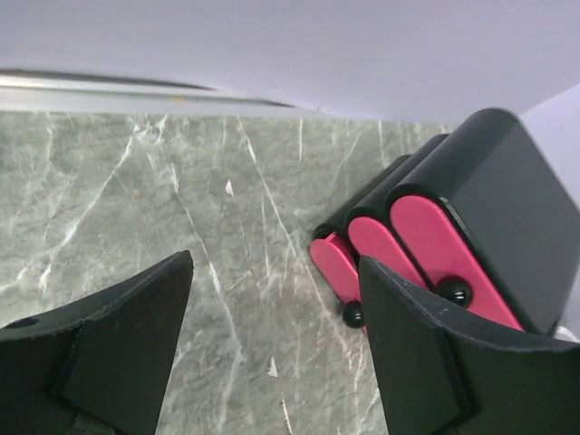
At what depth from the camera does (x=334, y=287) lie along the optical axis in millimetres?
407

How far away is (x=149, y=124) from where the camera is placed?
36.9 centimetres

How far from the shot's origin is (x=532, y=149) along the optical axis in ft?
1.205

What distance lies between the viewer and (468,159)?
12.30 inches

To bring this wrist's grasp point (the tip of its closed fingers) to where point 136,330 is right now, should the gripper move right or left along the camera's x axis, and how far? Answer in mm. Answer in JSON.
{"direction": "left", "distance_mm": 36}

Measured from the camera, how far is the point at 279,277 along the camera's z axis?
0.391 m

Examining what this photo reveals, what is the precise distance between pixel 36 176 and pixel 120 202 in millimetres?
70

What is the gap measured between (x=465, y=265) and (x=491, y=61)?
1.162 ft

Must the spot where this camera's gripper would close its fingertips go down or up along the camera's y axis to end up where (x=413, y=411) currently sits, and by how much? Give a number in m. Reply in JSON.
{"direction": "down", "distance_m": 0.028}

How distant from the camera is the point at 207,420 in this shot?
31.5 centimetres

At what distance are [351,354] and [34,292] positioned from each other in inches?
12.51

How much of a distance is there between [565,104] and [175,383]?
0.778m

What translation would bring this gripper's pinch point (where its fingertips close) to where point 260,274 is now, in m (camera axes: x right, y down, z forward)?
(-0.024, 0.041, 0.232)

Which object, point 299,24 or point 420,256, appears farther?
point 299,24

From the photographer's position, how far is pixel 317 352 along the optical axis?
38.7cm

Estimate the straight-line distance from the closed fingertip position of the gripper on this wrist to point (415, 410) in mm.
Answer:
80

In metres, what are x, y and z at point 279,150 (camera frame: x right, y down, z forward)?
(-0.011, -0.086, 0.442)

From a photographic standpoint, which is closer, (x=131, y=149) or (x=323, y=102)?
(x=131, y=149)

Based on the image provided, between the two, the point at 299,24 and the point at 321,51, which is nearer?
the point at 299,24

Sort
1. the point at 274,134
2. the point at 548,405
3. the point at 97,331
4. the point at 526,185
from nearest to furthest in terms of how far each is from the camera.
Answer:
the point at 548,405
the point at 97,331
the point at 526,185
the point at 274,134

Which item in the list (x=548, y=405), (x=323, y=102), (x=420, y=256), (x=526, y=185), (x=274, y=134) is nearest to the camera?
(x=548, y=405)

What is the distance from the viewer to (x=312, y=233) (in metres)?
0.429

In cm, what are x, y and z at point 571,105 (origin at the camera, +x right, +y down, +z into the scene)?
(51.2, -20.7, 63.6)

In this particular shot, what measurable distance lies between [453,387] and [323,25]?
14.27 inches

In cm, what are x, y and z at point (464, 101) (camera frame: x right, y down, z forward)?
(29.6, -20.0, 59.3)

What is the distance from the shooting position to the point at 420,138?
1.949 feet

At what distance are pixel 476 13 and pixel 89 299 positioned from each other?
454 millimetres
